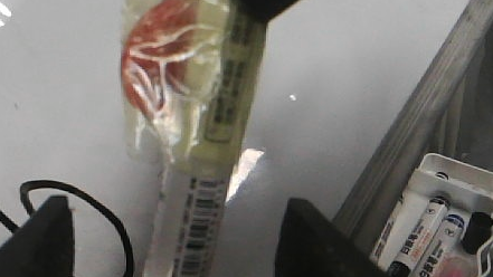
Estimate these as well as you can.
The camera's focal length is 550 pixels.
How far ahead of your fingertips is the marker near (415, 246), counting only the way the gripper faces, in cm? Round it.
25
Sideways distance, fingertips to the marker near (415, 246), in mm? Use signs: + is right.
187
